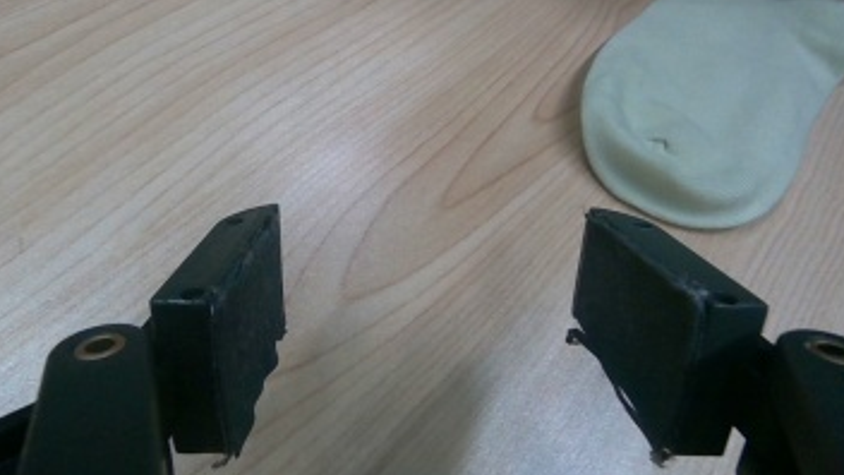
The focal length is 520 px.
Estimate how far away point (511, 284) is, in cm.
13.3
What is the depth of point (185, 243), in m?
0.126
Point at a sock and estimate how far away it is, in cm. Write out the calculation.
Position in the image: (713, 77)
Edges: (634, 23), (805, 142)
Size in pixels = √((805 - 634)² + (142 - 23)²) = 208 px
Physical size ≈ 7.4 cm
Depth = focal length · physical size / size in pixels = 520 · 7.4 / 208 = 18.5 cm
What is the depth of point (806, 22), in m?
0.214
